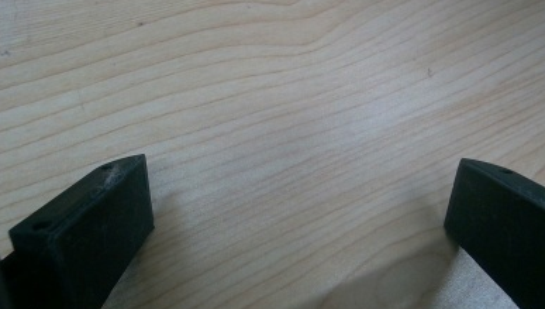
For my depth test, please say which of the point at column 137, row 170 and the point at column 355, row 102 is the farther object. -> the point at column 355, row 102
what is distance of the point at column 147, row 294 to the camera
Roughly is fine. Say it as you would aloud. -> eighty-eight millimetres
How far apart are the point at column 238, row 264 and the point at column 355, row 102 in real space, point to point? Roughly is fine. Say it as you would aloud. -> seventy-two millimetres
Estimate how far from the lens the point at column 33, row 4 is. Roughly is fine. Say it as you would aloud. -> one hundred thirty-eight millimetres
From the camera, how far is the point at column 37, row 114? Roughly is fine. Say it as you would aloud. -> one hundred thirteen millimetres
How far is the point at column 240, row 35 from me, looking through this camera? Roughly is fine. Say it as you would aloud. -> one hundred thirty-one millimetres
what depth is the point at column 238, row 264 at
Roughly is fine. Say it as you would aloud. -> ninety-one millimetres
